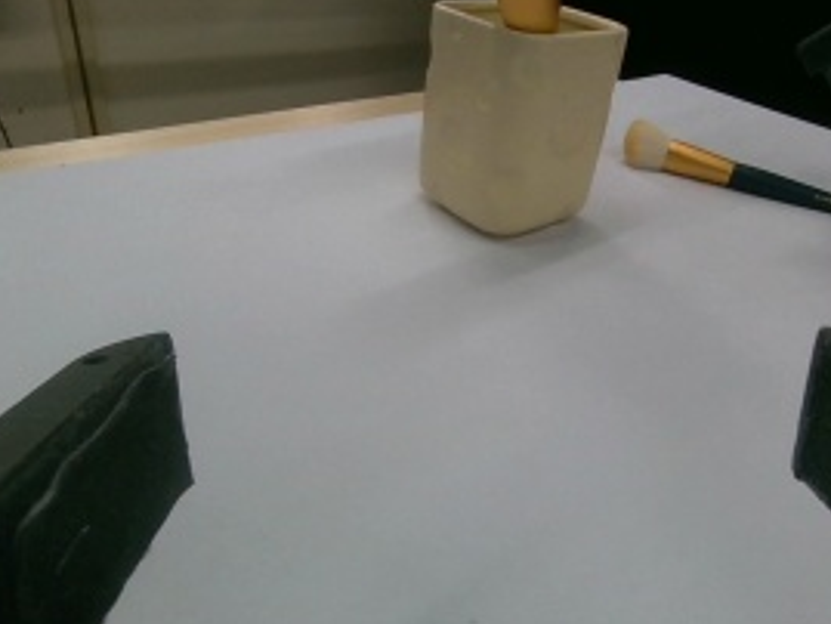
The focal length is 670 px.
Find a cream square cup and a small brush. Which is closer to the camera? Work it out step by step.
Cream square cup: at (520, 88), depth ≈ 31.6 cm
Small brush: at (653, 152), depth ≈ 47.0 cm
Comparison: 31.6 < 47.0
Answer: cream square cup
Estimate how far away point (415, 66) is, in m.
1.903
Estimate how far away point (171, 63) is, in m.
1.466
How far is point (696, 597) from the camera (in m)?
0.196
